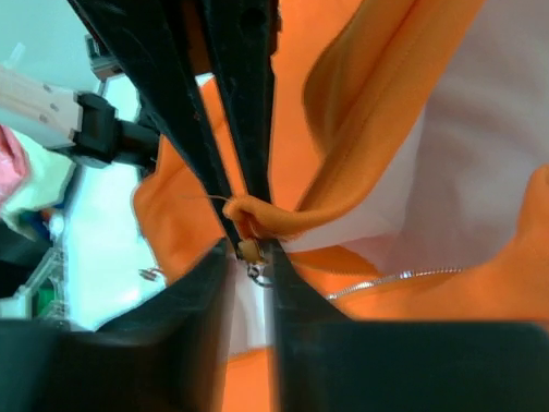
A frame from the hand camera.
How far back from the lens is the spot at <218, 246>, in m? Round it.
0.13 metres
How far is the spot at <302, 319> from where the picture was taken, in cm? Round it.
8 centimetres
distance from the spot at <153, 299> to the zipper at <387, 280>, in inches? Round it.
9 inches
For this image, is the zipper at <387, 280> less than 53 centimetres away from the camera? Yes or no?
yes
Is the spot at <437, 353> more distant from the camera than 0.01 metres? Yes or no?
yes
